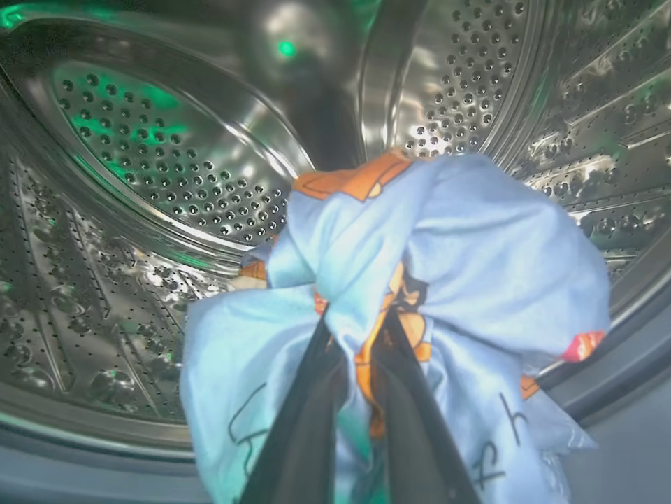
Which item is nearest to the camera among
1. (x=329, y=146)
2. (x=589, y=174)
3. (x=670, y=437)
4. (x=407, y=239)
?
(x=407, y=239)

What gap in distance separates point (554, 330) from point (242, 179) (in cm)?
36.5

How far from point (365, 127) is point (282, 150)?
0.299 ft

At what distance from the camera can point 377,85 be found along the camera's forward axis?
0.32m

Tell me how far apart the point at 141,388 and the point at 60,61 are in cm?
28.1

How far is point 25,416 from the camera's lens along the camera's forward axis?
13.4 centimetres

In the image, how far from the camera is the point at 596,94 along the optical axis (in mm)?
276

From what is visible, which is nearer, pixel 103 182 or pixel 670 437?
pixel 670 437

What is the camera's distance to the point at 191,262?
41.9cm

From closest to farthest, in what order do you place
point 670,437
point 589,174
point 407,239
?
point 407,239 < point 670,437 < point 589,174

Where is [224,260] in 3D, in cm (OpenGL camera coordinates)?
(-13.9, -1.1, -44.4)

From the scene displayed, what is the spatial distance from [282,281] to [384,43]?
28.8cm

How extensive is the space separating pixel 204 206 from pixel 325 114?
0.606ft

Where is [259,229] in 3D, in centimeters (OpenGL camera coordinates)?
(-9.5, 2.9, -44.2)

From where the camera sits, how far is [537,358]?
9.5cm

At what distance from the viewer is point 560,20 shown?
300 mm

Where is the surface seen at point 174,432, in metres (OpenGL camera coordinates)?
(-0.078, -0.087, -0.173)

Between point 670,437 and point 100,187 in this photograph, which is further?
point 100,187

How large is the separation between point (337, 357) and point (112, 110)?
37.6 centimetres

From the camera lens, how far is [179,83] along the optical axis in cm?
32.3

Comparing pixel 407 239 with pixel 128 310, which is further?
pixel 128 310

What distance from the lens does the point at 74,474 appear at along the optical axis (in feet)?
0.43

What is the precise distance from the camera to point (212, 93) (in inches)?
12.89
